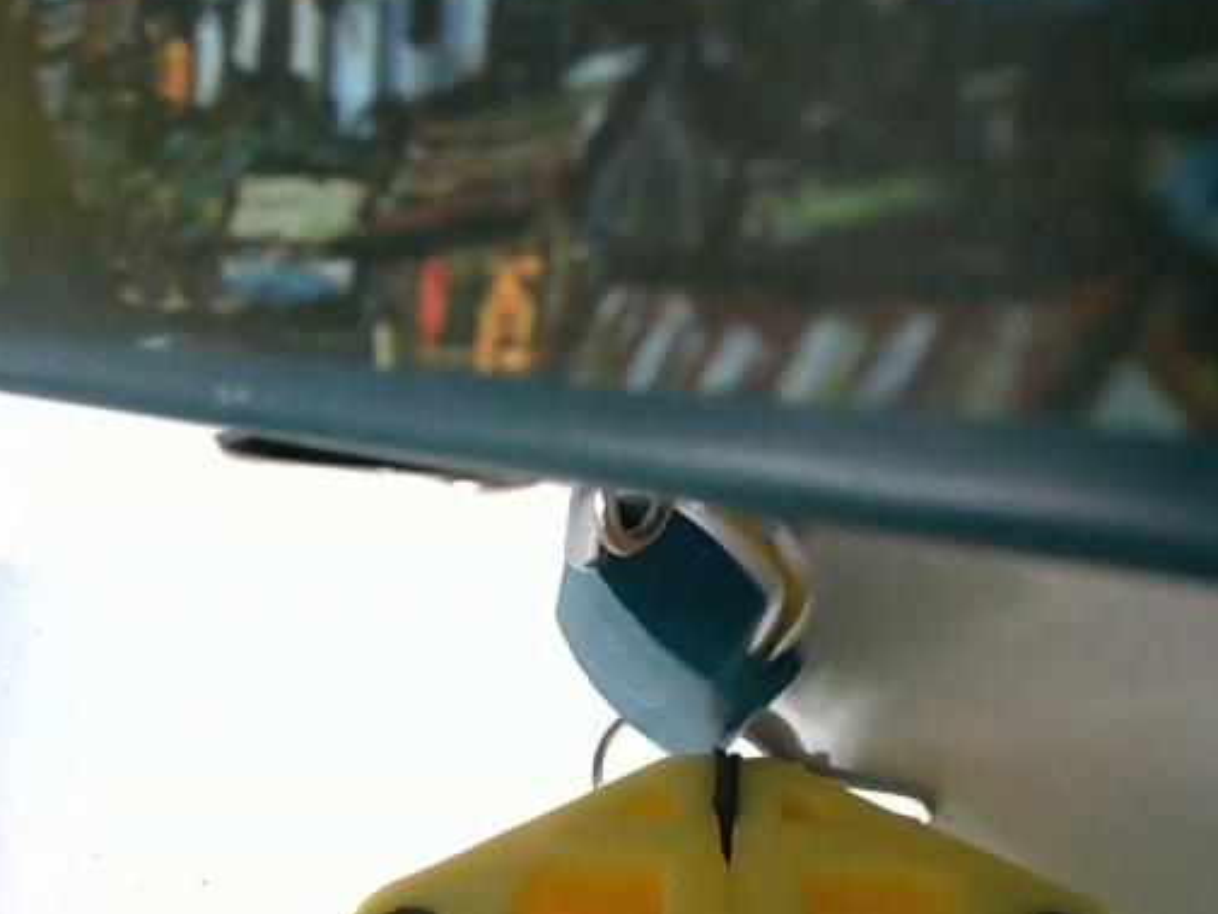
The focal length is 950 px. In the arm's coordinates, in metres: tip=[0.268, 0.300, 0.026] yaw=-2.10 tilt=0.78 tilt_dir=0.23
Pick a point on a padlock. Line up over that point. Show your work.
Padlock: pixel (671, 630)
Where the gripper would land: (808, 774)
Gap right in the image ~ -0.003 m
Gap up in the image ~ 0.017 m
Image right, in the arm's axes = (cos(yaw), sin(yaw)) = (cos(-2.10), sin(-2.10)) = (-0.505, -0.863)
Image up, in the arm's axes = (-sin(yaw), cos(yaw)) = (0.863, -0.505)
Move = gap right * image right + gap up * image up = -0.003 * (-0.505, -0.863) + 0.017 * (0.863, -0.505) = (0.016, -0.006) m
Goal = tip + move = (0.268, 0.300) + (0.016, -0.006) = (0.284, 0.294) m
Distance to move = sqrt(0.016**2 + (-0.006)**2) = 0.017 m
Lined up to begin with (within 0.02 m)? 0.017 < 0.02, so yes
